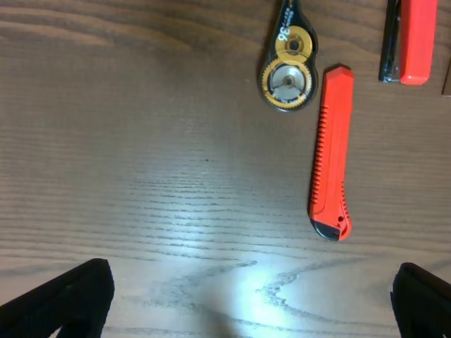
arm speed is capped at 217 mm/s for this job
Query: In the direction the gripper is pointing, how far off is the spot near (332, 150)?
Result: About 16.7 cm.
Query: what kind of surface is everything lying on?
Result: it's a brown wooden surface with visible grain.
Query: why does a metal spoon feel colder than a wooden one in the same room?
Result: metal conducts heat away from your hand faster than wood does.
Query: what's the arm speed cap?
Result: 217 mm/s
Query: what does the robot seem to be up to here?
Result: probably picking up or sorting small tools
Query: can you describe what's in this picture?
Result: a red utility knife, a black and gold tool with round dials, and part of another red and black item lie on a wooden surface, with two dark gripper fingers at the bottom corners.
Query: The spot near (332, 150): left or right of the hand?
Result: Right.
